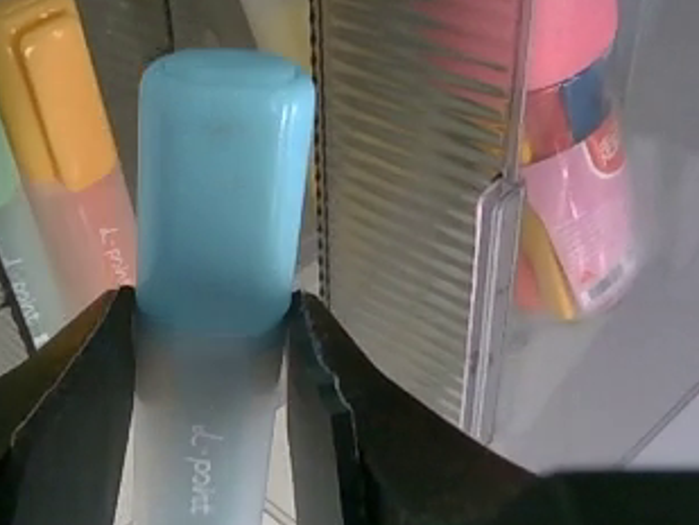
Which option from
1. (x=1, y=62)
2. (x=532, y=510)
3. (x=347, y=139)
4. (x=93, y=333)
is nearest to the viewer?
(x=532, y=510)

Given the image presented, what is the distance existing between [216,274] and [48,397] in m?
0.040

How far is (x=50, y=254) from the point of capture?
203mm

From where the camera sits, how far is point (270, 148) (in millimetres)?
119

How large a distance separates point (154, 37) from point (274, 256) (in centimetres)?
12.4

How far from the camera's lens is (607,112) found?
21.2 centimetres

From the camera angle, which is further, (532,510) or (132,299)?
(132,299)

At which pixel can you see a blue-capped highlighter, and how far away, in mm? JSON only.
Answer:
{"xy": [225, 193], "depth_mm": 122}

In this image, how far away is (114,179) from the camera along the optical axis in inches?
8.09

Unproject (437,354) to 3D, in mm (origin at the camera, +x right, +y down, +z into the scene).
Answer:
(19, 20, 201)

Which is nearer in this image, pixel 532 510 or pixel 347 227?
pixel 532 510

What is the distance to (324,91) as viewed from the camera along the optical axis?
193 millimetres

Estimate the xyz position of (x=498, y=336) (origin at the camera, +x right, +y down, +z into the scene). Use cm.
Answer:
(3.1, 1.5, 19.2)

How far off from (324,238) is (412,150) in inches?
1.67

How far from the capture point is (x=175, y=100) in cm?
11.5

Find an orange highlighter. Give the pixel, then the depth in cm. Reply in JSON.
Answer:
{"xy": [55, 102], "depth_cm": 18.0}

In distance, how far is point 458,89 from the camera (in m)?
0.168

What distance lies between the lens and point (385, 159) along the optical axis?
0.188 metres

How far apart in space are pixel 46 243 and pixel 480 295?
99 millimetres
